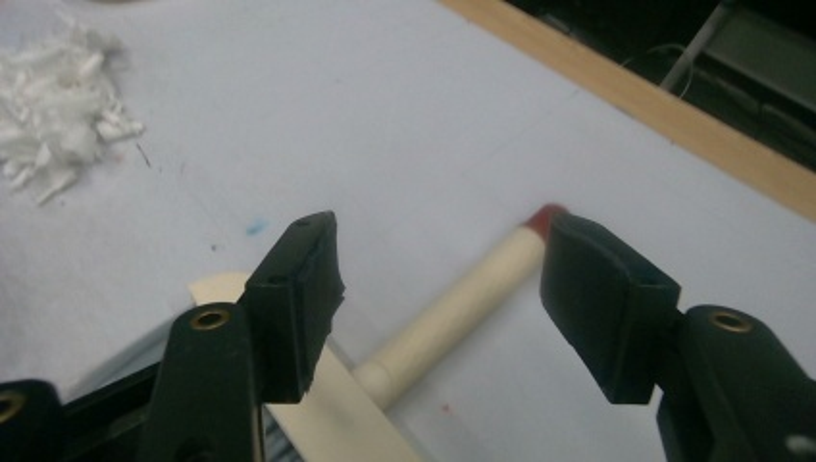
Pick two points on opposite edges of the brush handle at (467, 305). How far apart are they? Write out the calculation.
True size ≈ 2.1 cm
Edges: (451, 287), (480, 320)
Size in the image = √((480 − 451)² + (320 − 287)²) = 44 px
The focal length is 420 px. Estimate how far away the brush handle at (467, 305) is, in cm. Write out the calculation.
Distance from the camera = focal length × true size / size in the image = 420 × 2.1 / 44 = 20.0 cm
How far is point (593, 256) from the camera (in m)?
0.083
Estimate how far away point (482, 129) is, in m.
0.290
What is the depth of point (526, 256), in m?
0.209
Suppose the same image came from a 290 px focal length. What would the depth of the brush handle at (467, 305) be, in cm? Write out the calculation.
Distance from the camera = focal length × true size / size in the image = 290 × 2.1 / 44 = 13.8 cm
